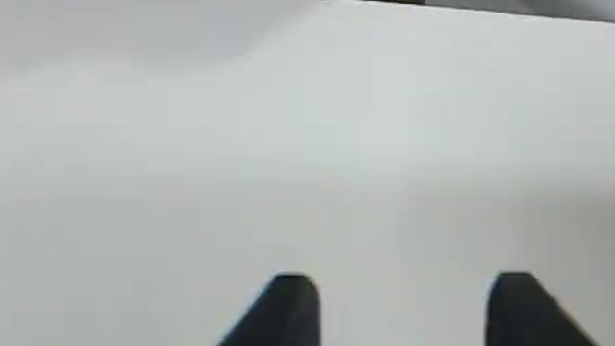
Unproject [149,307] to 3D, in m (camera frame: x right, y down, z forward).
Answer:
(-0.065, 0.056, 0.414)

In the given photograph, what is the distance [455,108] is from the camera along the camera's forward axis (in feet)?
1.83

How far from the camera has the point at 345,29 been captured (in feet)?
2.14

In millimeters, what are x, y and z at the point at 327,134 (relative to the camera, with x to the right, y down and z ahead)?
(11, -21, 534)

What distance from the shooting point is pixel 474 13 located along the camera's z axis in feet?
2.23

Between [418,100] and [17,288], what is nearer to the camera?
[17,288]

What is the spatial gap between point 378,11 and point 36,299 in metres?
0.35

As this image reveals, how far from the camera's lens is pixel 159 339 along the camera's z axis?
399mm

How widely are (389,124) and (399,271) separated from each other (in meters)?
0.13

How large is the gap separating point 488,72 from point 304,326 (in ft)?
1.69

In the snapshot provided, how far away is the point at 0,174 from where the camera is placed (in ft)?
1.63

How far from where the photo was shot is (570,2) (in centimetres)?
132.5

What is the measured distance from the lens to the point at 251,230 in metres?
0.46

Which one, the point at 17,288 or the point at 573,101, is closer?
the point at 17,288

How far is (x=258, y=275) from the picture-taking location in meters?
0.43

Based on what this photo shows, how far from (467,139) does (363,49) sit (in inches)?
4.86

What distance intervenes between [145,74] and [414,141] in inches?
6.80

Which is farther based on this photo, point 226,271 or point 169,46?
point 169,46

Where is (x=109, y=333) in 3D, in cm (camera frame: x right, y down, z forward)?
(-7.8, 6.4, 40.2)

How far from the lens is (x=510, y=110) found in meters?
0.56

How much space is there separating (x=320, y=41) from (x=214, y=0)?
9.7 centimetres
